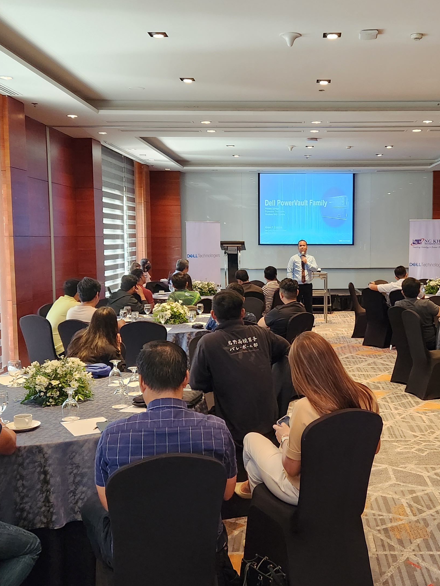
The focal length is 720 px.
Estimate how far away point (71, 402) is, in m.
3.662
